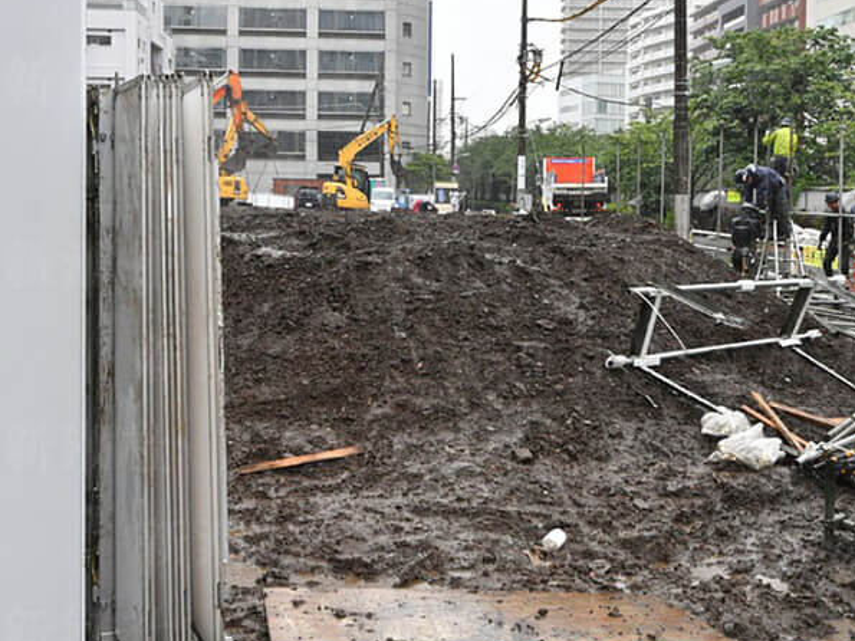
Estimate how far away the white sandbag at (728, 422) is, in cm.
828.9
